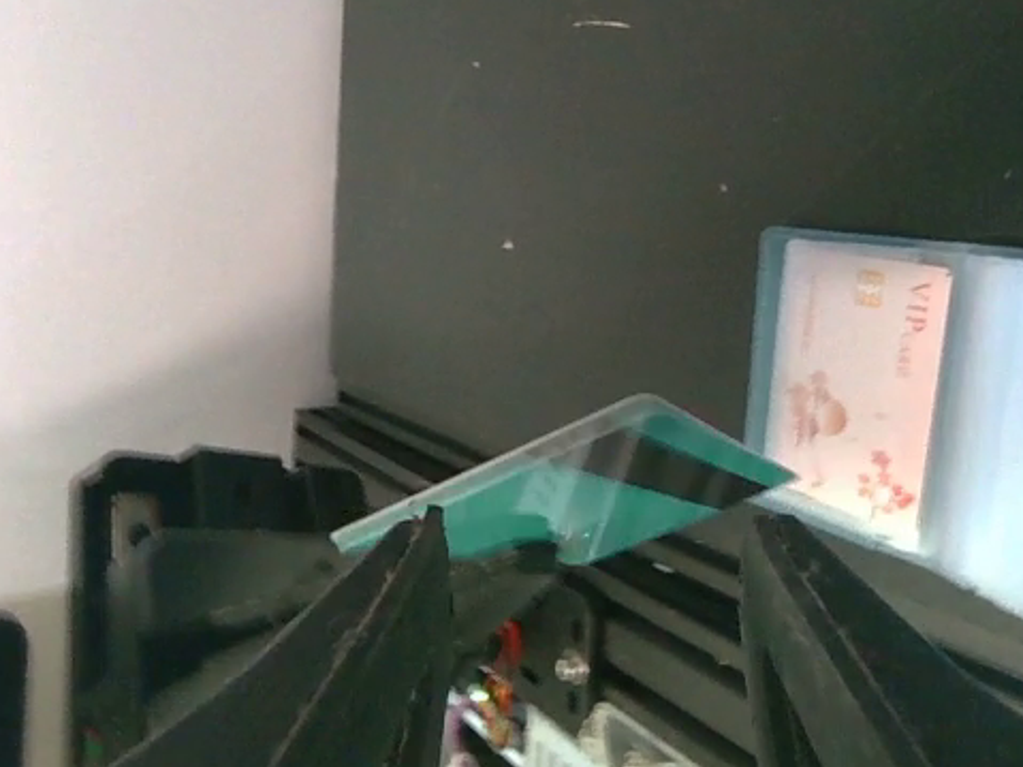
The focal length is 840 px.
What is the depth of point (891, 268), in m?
0.268
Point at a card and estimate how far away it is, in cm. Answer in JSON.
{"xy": [863, 319], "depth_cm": 27.5}
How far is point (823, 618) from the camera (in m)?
0.068
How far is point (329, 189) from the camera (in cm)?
71.5
